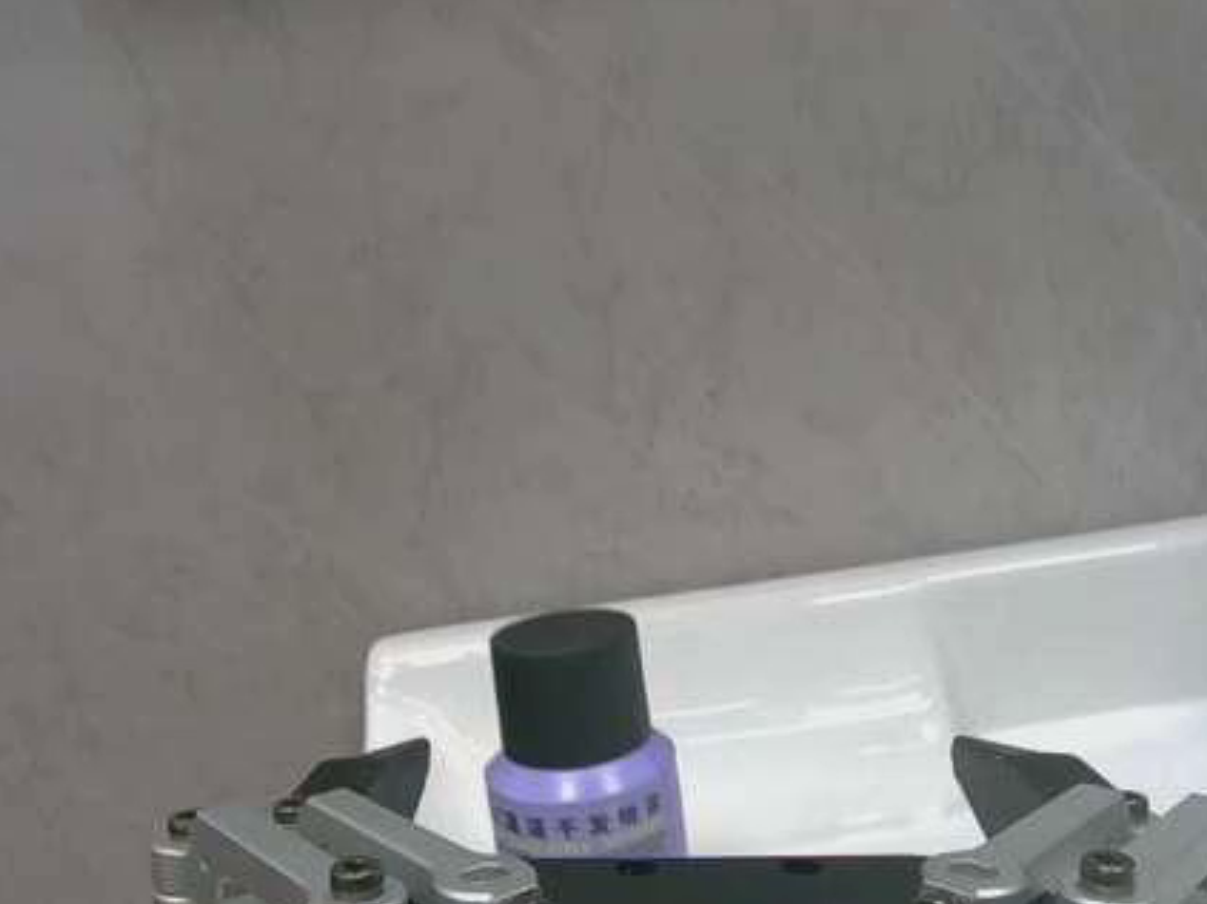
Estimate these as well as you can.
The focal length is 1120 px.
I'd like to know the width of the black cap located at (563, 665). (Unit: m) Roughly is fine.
It's about 0.03 meters across.
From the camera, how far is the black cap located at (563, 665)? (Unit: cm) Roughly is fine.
The depth is 24 centimeters.
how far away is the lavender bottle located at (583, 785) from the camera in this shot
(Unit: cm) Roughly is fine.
The lavender bottle located at (583, 785) sits about 23 centimeters away.
